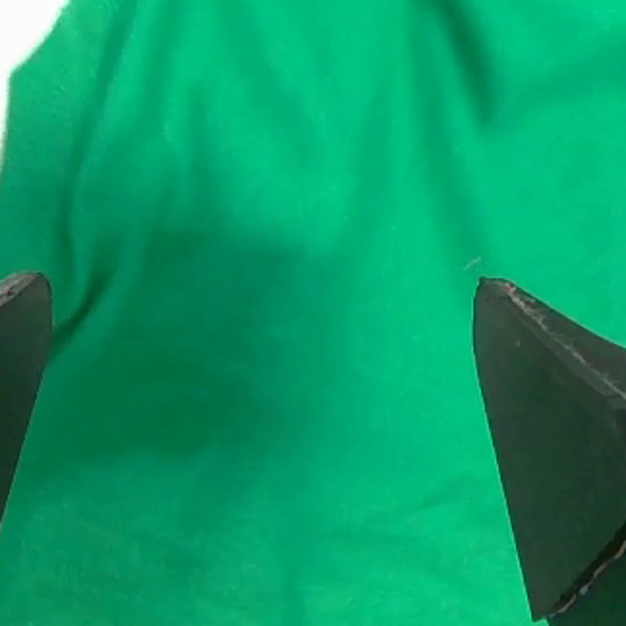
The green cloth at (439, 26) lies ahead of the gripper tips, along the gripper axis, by 117mm.
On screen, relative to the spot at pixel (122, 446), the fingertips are higher.
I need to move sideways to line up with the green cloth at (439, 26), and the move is 54mm right.
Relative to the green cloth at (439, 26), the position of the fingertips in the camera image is lower.
